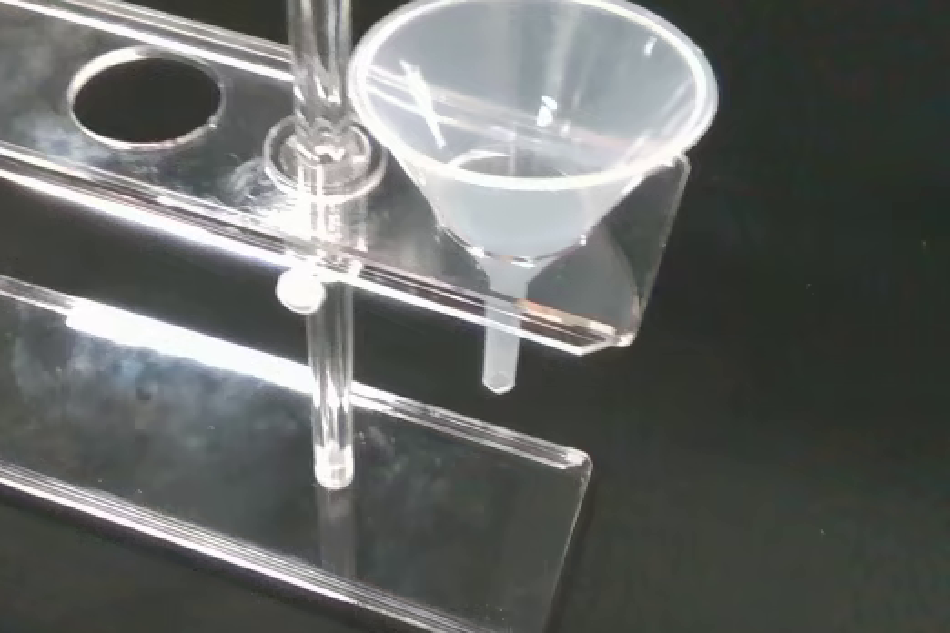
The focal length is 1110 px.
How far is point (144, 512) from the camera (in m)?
0.454
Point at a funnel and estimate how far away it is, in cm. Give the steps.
Position in the image: (526, 100)
Edges: (421, 187), (626, 1)
Size in the image = √((626 − 421)² + (187 − 1)²) = 277 px
True size ≈ 7.4 cm
Distance from the camera = focal length × true size / size in the image = 1110 × 7.4 / 277 = 29.7 cm
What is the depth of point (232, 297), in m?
0.523
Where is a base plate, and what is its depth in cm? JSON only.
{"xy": [159, 428], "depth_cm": 47.8}
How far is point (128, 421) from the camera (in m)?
0.480
